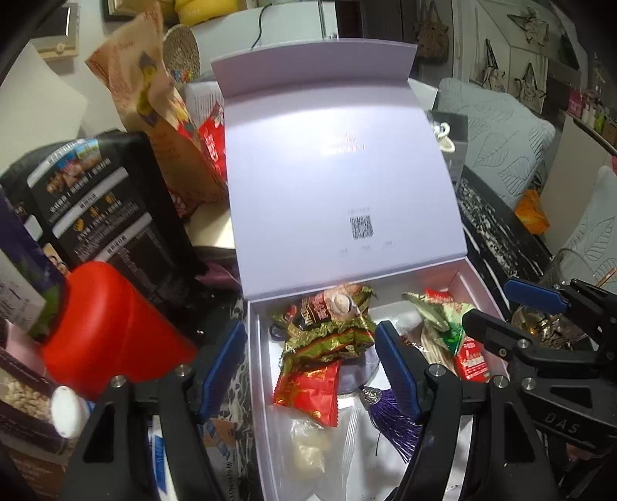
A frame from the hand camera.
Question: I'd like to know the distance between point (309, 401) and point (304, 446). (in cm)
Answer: 4.8

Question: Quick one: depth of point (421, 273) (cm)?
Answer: 20.8

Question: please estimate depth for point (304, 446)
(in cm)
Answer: 15.0

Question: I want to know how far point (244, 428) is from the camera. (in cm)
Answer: 17.5

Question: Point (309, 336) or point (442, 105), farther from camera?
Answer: point (442, 105)

